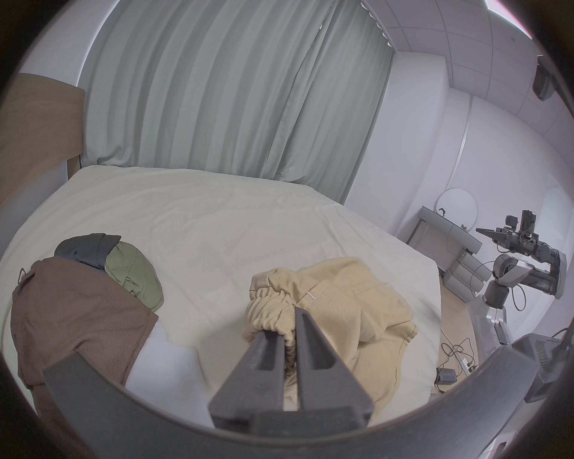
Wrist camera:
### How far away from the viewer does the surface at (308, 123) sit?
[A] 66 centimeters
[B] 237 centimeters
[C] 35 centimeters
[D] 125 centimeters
D

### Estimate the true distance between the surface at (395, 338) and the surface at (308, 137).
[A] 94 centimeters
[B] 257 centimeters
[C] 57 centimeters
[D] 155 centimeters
D

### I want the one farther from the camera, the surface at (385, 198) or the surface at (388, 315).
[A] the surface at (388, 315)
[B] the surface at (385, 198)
B

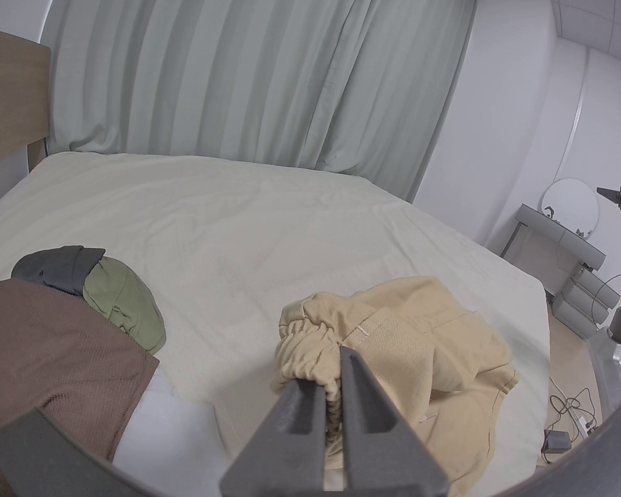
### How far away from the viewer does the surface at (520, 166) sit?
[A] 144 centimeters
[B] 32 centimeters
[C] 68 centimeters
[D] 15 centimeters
A

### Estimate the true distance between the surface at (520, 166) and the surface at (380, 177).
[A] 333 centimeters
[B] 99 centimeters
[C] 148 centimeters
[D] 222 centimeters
C

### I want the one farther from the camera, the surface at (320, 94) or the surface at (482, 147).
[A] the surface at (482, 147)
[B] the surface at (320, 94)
A

